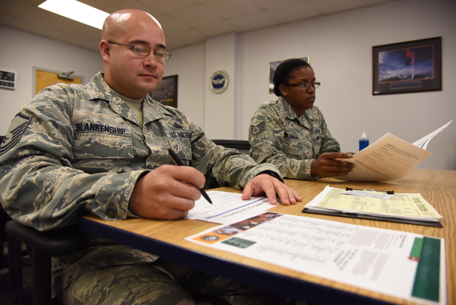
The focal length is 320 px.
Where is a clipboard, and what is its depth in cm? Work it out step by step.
Pixel: (374, 217)
Edges: (304, 208), (441, 224)
Size in the image = √((441 - 304)² + (224 - 208)²) = 138 px
Real size ≈ 21.0 cm
Depth = focal length × real size / size in the image = 320 × 21.0 / 138 = 48.7 cm
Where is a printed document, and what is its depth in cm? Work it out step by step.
Pixel: (374, 204)
Edges: (307, 203), (441, 216)
Size in the image = √((441 - 307)² + (216 - 203)²) = 135 px
Real size ≈ 23.7 cm
Depth = focal length × real size / size in the image = 320 × 23.7 / 135 = 56.2 cm
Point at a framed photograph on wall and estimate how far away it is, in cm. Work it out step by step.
Pixel: (407, 67)
Edges: (373, 74), (441, 59)
Size in the image = √((441 - 373)² + (74 - 59)²) = 70 px
Real size ≈ 48.9 cm
Depth = focal length × real size / size in the image = 320 × 48.9 / 70 = 223.5 cm
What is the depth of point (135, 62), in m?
0.79
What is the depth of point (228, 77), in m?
3.03
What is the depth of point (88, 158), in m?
0.69
